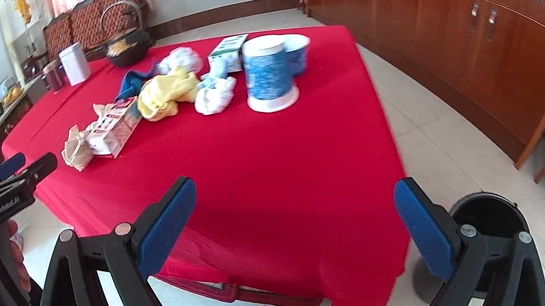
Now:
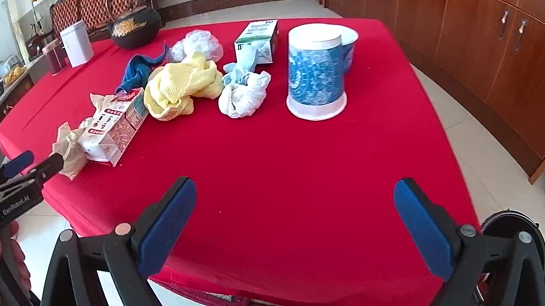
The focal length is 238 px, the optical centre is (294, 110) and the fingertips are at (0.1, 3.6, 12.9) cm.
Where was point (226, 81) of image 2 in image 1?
[200, 87]
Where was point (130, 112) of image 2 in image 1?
[127, 116]
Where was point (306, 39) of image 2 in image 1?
[254, 48]
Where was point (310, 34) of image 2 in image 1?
[258, 43]
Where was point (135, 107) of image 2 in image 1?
[131, 112]
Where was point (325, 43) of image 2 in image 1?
[269, 50]
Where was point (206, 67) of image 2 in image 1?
[186, 77]
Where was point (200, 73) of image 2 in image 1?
[182, 82]
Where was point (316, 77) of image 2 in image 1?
[265, 77]
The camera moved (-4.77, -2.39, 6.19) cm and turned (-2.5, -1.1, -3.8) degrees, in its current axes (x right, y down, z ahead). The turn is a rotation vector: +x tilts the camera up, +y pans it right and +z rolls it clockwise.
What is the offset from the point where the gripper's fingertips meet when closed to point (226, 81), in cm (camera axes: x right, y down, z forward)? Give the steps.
Match in image 1: (200, 87)
Lens distortion: too large to triangulate
Estimated depth ≈ 28.5 cm
Right of the camera ≈ -8.4 cm
Down from the camera ≈ -3.6 cm
From the fingertips = (right, down, depth) - fingertips = (-8.4, -3.6, 28.5) - (0.1, 3.6, 12.9) = (-8.5, -7.2, 15.6) cm
Between the fingers? no
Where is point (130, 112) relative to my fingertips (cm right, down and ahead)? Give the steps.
Match in image 1: (127, 116)
Lens distortion: too large to triangulate
Estimated depth ≈ 24.1 cm
Right of the camera ≈ -20.1 cm
Down from the camera ≈ 0.2 cm
From the fingertips = (right, down, depth) - fingertips = (-20.1, 0.2, 24.1) - (0.1, 3.6, 12.9) = (-20.2, -3.4, 11.2) cm
Between the fingers? no
